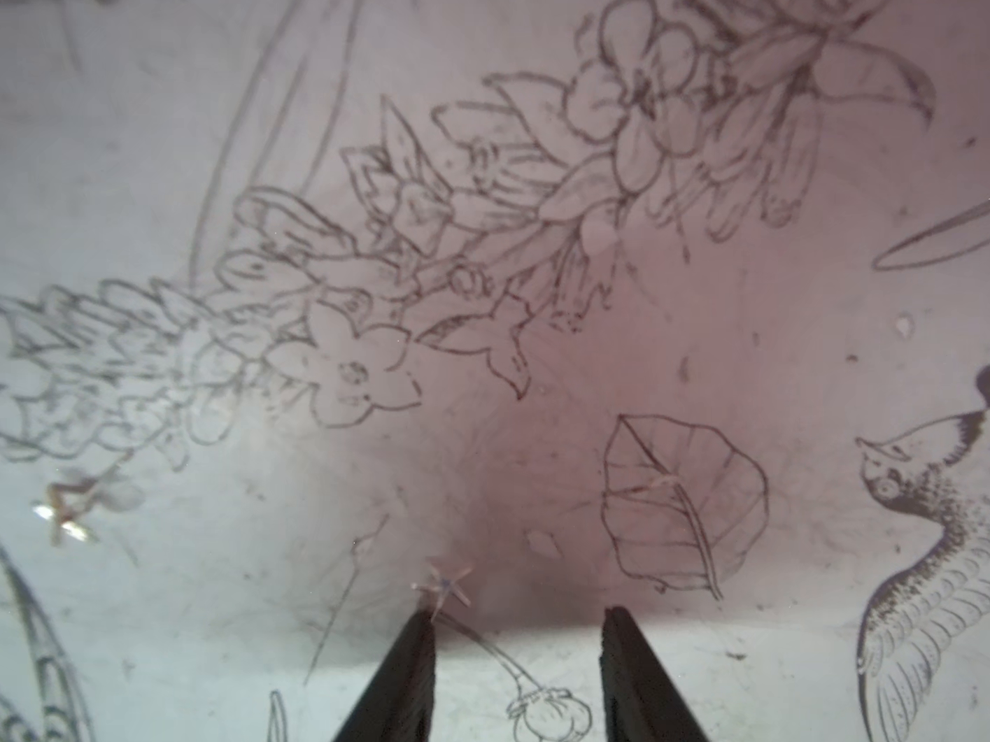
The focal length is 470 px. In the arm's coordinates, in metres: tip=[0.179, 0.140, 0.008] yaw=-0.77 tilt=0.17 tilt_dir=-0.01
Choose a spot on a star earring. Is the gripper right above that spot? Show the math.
Star earring: at (446, 585)
Where the gripper would land: (520, 620)
Gap right in the image ≈ -0.015 m
Gap up in the image ≈ 0.011 m
Image right, in the arm's axes = (cos(yaw), sin(yaw)) = (cos(-0.77), sin(-0.77)) = (0.718, -0.696)
Image up, in the arm's axes = (-sin(yaw), cos(yaw)) = (0.696, 0.718)
Move = gap right · image right + gap up · image up = -0.015 · (0.718, -0.696) + 0.011 · (0.696, 0.718) = (-0.003, 0.018) m
New position = tip + move = (0.179, 0.140) + (-0.003, 0.018) = (0.176, 0.158) m
Length of the move = √((-0.003)² + 0.018²) = 0.018 m
Lined up (within 0.02 m)? 0.018 < 0.02, so yes
